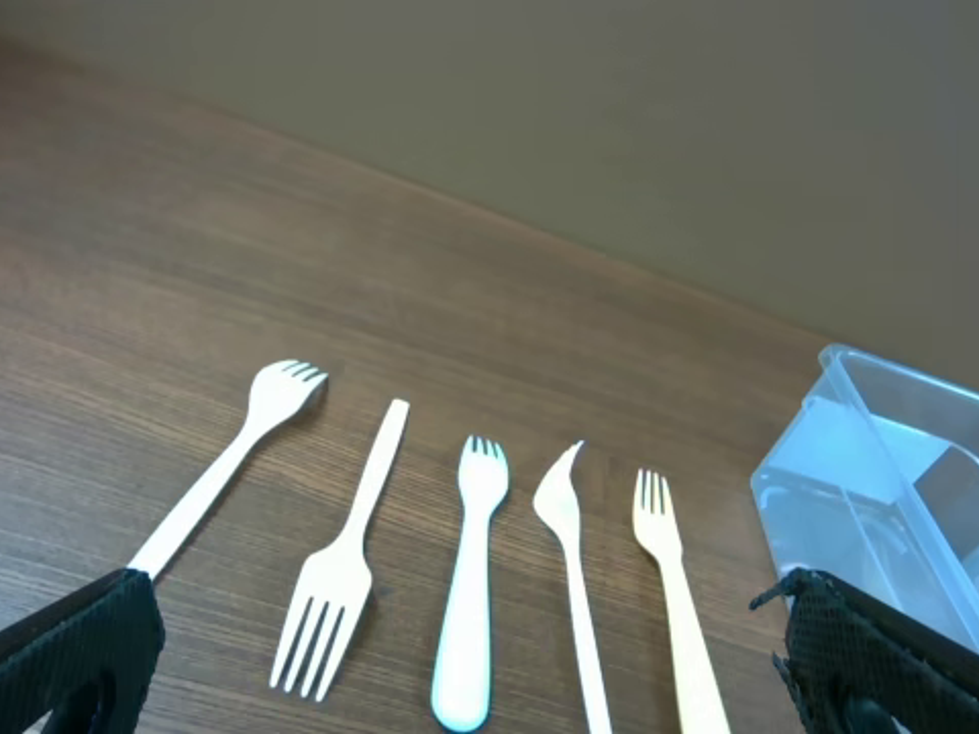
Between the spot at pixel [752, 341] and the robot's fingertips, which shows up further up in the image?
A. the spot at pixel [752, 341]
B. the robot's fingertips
A

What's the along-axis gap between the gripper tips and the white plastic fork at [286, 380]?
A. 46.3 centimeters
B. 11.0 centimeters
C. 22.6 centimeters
C

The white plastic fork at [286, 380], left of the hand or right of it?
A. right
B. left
B

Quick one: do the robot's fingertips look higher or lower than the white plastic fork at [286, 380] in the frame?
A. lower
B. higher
A

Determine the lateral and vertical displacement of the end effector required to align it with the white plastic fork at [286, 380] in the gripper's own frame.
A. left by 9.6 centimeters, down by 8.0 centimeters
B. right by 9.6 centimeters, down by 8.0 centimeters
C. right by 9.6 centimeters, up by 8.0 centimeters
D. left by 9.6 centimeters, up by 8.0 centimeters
A

